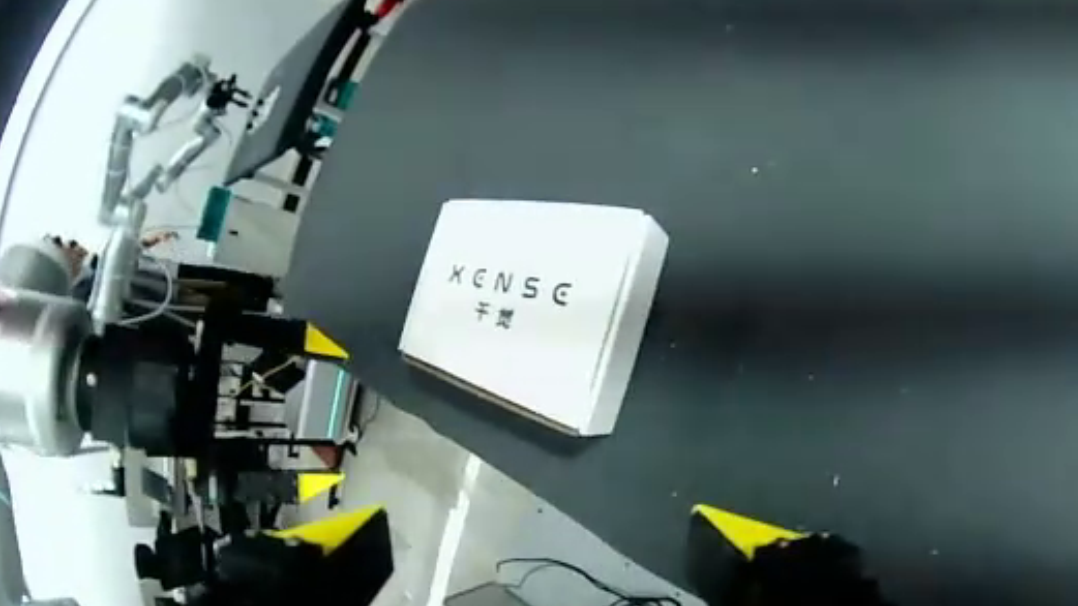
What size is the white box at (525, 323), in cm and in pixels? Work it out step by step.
Real span: about 14.8 cm
Opposite edges: (502, 402), (560, 204)
Apparent span = sqrt((560 - 502)^2 + (402 - 204)^2) = 206 px
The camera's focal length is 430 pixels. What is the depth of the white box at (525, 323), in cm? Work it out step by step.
Depth = focal length * real span / apparent span = 430 * 14.8 / 206 = 30.9 cm
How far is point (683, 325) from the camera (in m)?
0.272
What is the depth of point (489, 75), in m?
0.441
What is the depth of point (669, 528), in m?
0.257
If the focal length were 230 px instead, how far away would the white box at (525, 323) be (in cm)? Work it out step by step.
Depth = focal length * real span / apparent span = 230 * 14.8 / 206 = 16.5 cm
